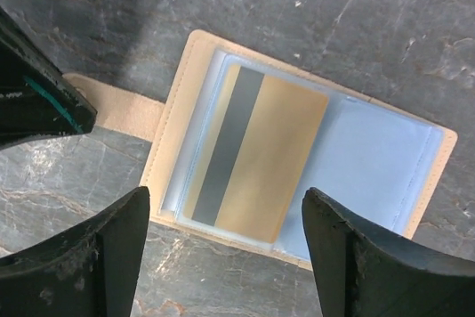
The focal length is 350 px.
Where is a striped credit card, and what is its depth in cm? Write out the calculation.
Location: (265, 120)
Endpoints: (225, 229), (279, 78)
Size in the image = √((279 - 225)² + (229 - 78)²) = 160 px
True size ≈ 8.8 cm
Distance = focal length × true size / size in the image = 350 × 8.8 / 160 = 19.3 cm
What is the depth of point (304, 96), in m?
0.182
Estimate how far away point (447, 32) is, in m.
0.188
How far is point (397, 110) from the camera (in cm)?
19.5
